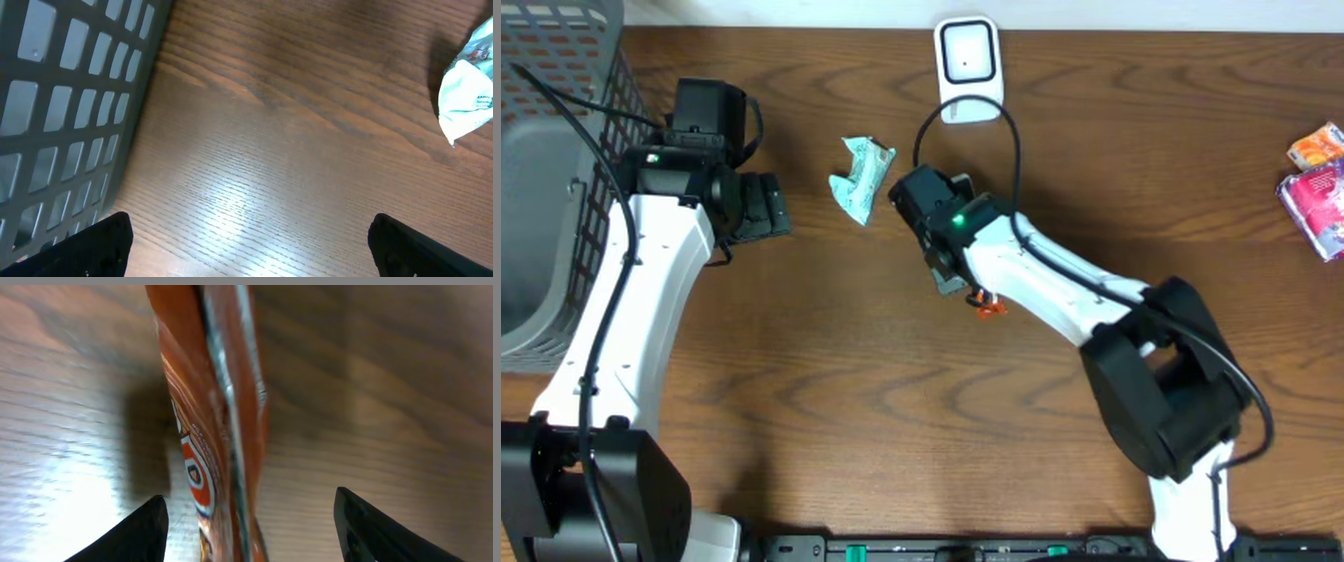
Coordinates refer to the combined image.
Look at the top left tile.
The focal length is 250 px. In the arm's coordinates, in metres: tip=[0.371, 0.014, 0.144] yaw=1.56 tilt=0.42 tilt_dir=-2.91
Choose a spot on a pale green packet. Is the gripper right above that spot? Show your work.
Pale green packet: pixel (466, 88)
Going straight down, the gripper lands at: (263, 165)
Offset right in the picture ~ 0.158 m
Offset up in the picture ~ 0.070 m
Picture right, in the arm's axes = (cos(yaw), sin(yaw)) = (cos(1.56), sin(1.56)) = (0.011, 1.000)
Picture up, in the arm's axes = (-sin(yaw), cos(yaw)) = (-1.000, 0.011)
Move = offset right * picture right + offset up * picture up = 0.158 * (0.011, 1.000) + 0.070 * (-1.000, 0.011) = (-0.068, 0.159) m
New position = tip + move = (0.371, 0.014) + (-0.068, 0.159) = (0.303, 0.173) m
Distance to move = sqrt((-0.068)**2 + 0.159**2) = 0.173 m
Lined up (within 0.02 m)? 0.173 >= 0.02, so no
